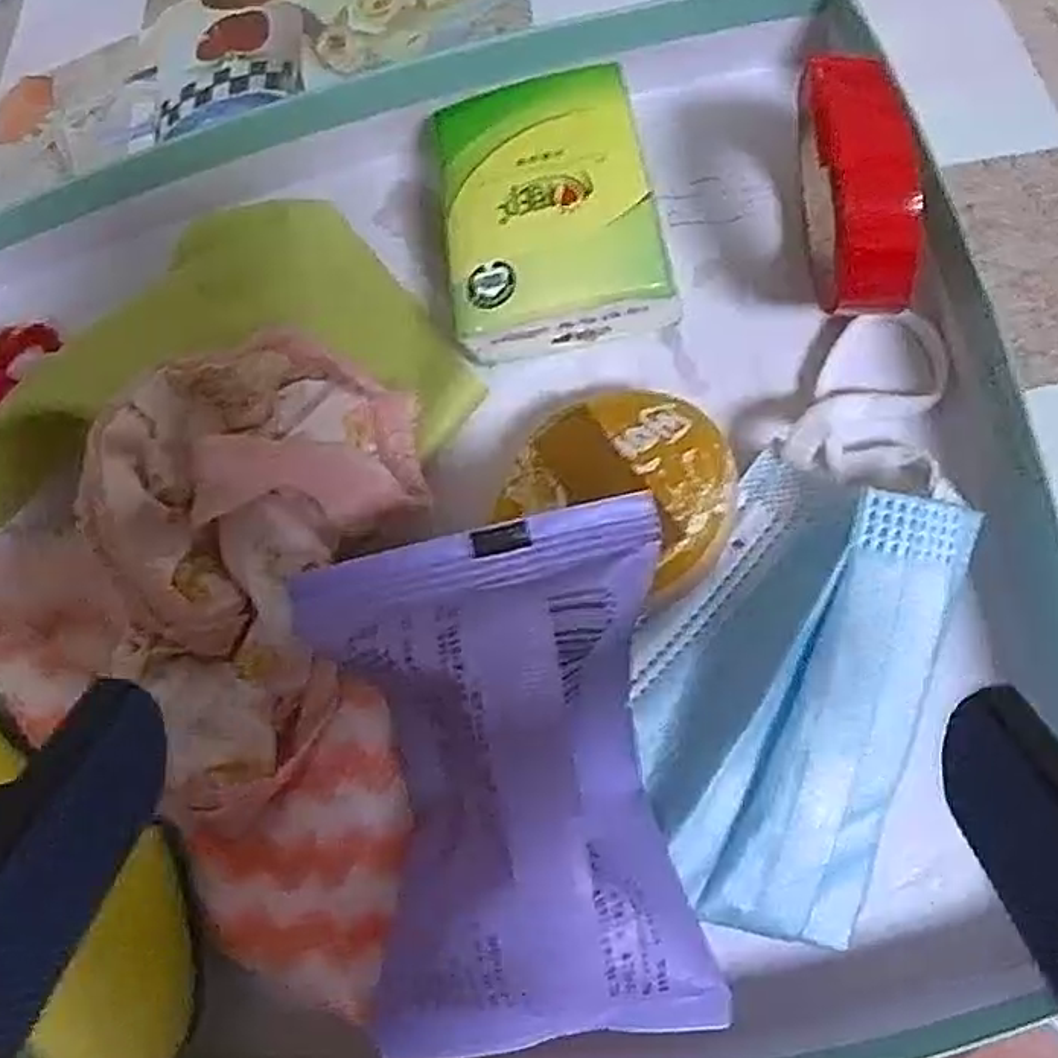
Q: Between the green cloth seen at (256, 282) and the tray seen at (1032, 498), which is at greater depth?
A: green cloth
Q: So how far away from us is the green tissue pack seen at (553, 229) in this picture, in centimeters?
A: 20.0
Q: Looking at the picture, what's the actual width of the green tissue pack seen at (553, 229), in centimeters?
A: 4.8
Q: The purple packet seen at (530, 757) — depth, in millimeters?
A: 131
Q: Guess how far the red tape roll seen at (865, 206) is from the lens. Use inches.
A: 6.3
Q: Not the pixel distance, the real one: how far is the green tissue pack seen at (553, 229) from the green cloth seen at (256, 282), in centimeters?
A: 7.7
